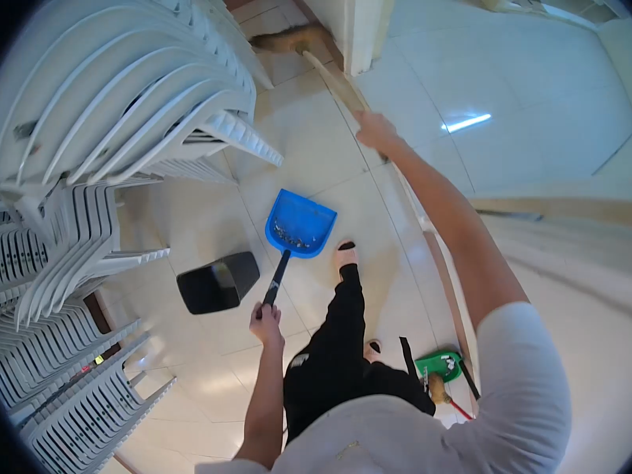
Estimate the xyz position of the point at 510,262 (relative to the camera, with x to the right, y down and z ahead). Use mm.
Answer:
(392, 53, 371)

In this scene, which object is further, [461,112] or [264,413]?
[461,112]

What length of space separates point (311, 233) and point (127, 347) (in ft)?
4.716

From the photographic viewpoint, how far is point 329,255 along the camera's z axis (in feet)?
3.779

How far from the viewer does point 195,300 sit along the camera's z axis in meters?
0.890

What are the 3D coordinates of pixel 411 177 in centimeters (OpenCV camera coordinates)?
(15.1, -9.5, 35.3)

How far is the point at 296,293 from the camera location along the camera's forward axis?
3.831ft

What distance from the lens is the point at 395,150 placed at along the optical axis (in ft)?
1.218

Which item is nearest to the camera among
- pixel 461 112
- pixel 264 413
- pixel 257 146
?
pixel 264 413

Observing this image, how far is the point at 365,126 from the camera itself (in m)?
0.414

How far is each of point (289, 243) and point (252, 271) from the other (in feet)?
0.804

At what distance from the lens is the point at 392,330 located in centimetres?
112.9

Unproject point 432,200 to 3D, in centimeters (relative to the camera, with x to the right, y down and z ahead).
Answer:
(17.1, -5.4, 32.3)

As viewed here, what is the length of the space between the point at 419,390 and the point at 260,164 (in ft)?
3.609

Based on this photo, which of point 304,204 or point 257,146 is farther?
point 304,204

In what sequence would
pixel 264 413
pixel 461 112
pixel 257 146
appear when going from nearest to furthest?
pixel 264 413 < pixel 257 146 < pixel 461 112

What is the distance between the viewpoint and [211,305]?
923mm

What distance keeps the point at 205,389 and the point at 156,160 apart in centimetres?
151.1

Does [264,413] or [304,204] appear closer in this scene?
[264,413]

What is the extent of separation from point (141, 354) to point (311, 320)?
1.430 metres

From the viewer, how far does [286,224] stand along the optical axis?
1.085 meters

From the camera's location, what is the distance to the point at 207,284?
917 mm

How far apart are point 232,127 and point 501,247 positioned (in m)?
0.694
